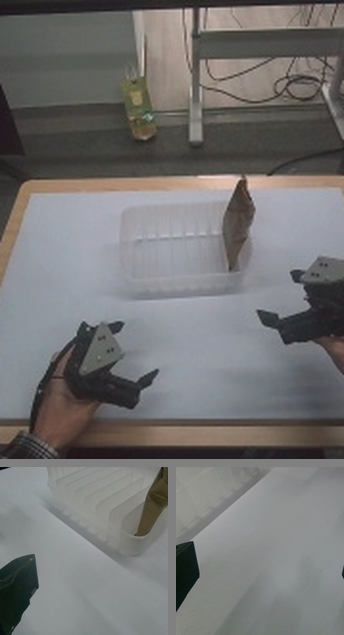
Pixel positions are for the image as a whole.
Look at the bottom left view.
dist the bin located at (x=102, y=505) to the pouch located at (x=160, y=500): 8.4 centimetres
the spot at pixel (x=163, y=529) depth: 25.1 centimetres
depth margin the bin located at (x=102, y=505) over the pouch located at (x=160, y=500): 5.1 centimetres
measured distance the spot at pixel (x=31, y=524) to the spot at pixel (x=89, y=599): 19.0 centimetres
